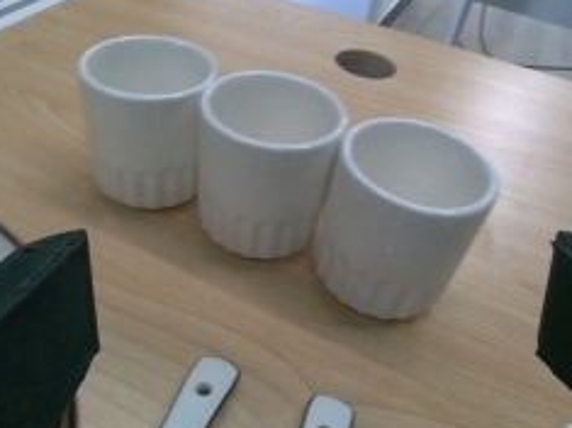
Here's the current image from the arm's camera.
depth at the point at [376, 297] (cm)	22.4
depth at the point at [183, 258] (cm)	24.7
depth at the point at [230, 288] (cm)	23.8
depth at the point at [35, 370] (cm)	7.3
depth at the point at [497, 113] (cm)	39.7
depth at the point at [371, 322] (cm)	23.6
